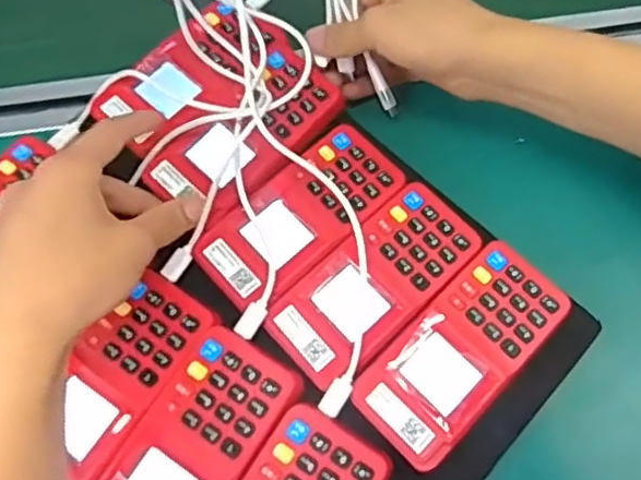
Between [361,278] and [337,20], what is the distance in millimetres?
164

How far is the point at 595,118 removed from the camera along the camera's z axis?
333 mm

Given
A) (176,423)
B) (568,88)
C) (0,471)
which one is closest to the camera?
(0,471)

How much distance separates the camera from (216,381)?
1.218 ft

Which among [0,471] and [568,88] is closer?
[0,471]

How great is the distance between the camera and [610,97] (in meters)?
0.32

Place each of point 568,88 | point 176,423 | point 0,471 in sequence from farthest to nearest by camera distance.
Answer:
1. point 176,423
2. point 568,88
3. point 0,471

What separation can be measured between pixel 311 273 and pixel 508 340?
0.384 ft

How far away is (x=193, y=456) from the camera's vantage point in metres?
0.36

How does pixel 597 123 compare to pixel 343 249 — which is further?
pixel 343 249

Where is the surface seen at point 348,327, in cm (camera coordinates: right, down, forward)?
(1.9, 4.7, 37.2)

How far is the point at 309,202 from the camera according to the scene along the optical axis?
0.40 metres

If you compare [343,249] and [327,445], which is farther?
[343,249]

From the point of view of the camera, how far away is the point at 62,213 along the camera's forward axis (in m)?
0.35

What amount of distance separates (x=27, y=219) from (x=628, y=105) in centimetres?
29.7

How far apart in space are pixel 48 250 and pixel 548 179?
0.940ft

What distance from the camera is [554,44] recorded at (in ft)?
1.05

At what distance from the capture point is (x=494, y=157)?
43.2cm

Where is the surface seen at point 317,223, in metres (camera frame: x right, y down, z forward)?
(0.001, -0.011, 0.399)

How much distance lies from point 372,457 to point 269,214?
0.491ft

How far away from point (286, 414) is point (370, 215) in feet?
0.38

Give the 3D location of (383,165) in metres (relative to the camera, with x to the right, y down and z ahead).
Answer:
(0.041, -0.047, 0.404)

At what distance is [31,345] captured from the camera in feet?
1.03
